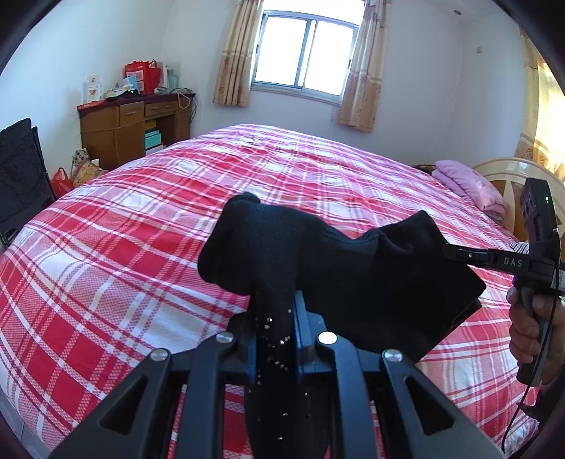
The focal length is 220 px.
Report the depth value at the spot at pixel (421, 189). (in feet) Looks like 2.5 feet.
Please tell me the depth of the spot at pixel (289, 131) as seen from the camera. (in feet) The spot at pixel (289, 131) sits about 4.0 feet away.
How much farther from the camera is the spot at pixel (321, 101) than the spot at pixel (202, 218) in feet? 5.0 feet more distance.
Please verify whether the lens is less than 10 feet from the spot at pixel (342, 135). yes
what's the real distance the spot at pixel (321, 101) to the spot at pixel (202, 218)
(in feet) Estimated: 6.9 feet.
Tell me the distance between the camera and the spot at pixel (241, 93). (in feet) Its depth is about 5.9 feet.
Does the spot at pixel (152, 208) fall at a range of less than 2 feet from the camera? yes
